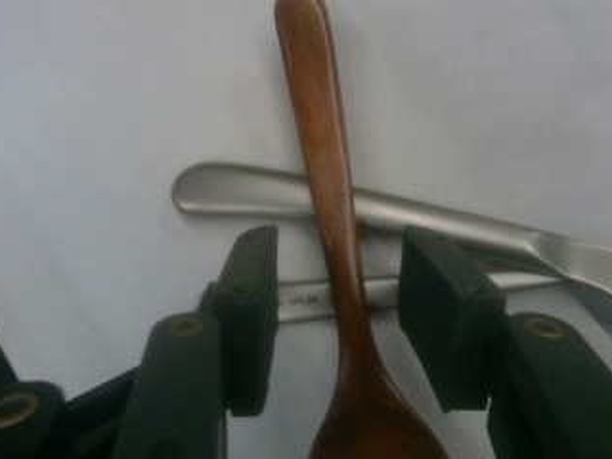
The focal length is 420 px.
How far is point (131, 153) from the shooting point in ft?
0.464

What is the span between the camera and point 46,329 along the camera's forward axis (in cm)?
13.5

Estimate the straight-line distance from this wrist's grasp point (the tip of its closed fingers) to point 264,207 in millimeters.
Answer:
31

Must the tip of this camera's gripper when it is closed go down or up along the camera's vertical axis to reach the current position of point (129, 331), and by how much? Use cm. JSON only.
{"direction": "down", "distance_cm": 2.6}

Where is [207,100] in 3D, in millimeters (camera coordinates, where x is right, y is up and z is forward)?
(-34, 44, 141)

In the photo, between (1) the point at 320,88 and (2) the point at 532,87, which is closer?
(1) the point at 320,88

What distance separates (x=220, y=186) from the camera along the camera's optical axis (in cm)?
13.1

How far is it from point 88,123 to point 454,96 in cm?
12.4

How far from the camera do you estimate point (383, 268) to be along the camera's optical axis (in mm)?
127

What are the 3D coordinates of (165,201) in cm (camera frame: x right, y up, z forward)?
(-4.7, 0.9, 13.8)

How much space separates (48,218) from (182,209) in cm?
5.0

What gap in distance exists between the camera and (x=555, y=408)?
5.1 centimetres

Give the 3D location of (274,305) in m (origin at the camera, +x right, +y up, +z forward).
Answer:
(-0.007, -0.016, 0.090)

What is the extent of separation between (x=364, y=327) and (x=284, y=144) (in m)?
0.068

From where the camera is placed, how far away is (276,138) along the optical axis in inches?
5.40

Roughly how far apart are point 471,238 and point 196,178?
86 millimetres

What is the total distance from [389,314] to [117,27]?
138 mm

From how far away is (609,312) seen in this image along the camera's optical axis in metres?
0.119

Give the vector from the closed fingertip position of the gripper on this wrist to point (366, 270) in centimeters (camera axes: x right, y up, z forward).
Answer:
(1.1, -0.6, 1.5)

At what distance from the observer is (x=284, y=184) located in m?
0.132

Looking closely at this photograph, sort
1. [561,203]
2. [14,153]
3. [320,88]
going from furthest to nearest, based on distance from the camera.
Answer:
[14,153] → [561,203] → [320,88]

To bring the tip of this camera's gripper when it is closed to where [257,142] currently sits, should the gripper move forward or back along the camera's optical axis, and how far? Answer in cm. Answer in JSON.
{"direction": "forward", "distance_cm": 2.5}

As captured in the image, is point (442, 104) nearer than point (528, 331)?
No

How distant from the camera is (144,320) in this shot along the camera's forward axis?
0.435 ft

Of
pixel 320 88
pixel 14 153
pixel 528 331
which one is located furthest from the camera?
pixel 14 153

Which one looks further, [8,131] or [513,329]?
[8,131]

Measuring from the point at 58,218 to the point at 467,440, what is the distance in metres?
0.147
